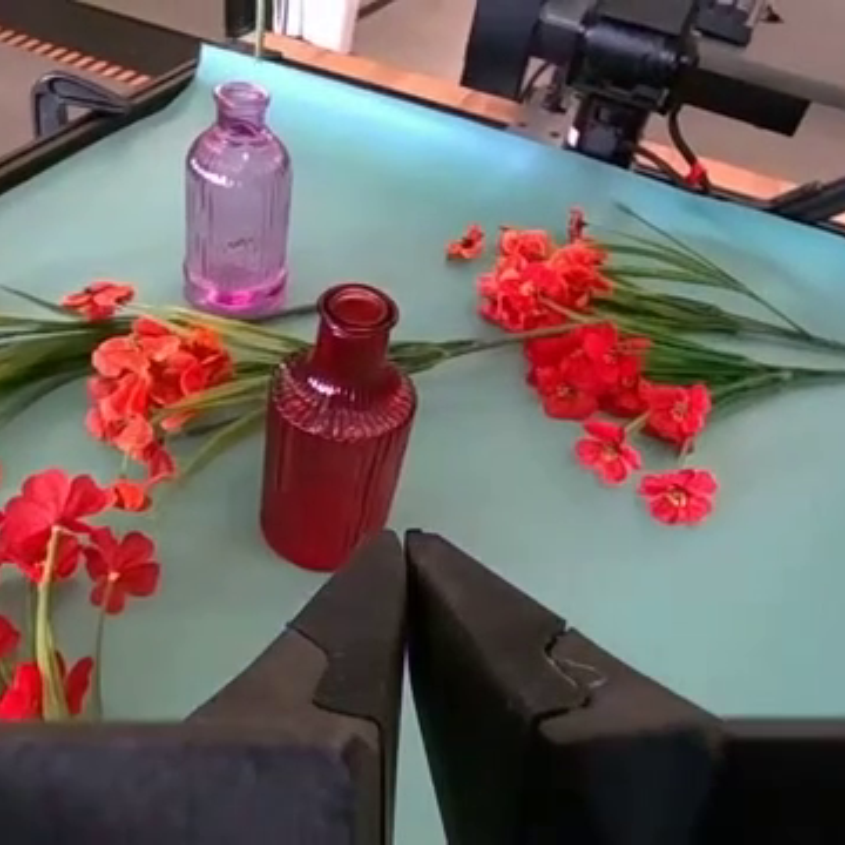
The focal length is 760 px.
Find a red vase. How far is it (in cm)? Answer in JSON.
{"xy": [339, 390], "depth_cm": 28.5}
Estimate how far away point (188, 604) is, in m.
0.321
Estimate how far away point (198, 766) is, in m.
0.035
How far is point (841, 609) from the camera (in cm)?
35.9
